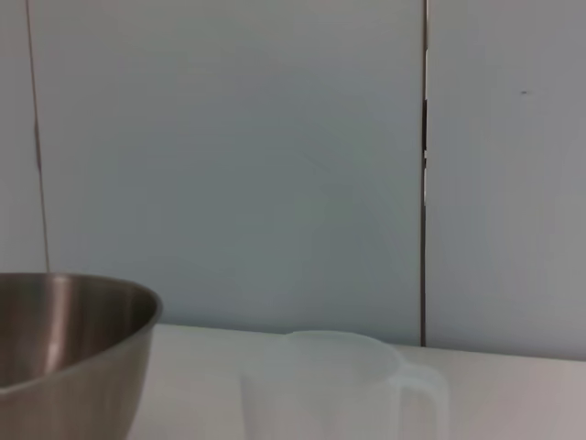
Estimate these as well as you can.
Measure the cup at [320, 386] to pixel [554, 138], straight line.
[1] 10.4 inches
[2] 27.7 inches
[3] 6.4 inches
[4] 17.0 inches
[1] 10.4 inches
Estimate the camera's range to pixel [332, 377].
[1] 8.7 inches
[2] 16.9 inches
[2] 16.9 inches
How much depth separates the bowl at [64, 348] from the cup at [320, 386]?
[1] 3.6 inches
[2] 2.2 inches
[1] 3.6 inches
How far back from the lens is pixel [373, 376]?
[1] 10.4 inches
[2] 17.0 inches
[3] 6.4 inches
[2] 17.0 inches
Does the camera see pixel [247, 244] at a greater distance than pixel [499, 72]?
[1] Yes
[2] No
[1] Yes
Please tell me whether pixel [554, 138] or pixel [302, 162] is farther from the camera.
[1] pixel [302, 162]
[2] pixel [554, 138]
[1] pixel [302, 162]
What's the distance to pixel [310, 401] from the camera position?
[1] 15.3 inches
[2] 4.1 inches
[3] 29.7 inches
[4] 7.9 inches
[1] 15.3 inches
